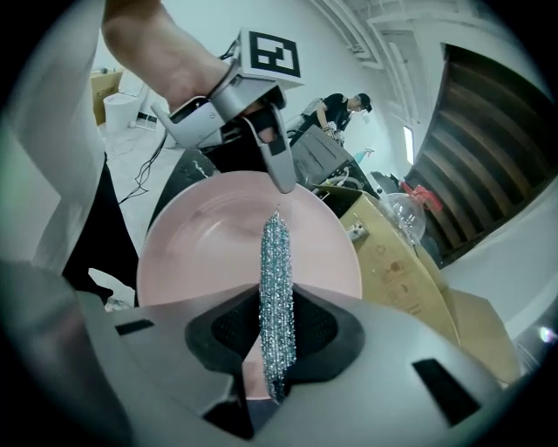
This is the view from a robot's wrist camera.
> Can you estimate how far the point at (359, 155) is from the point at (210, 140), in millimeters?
Just about 1122 millimeters.
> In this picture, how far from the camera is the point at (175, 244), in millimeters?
That's 117 millimeters.
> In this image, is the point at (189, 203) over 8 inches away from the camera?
no
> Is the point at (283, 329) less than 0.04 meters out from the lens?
no
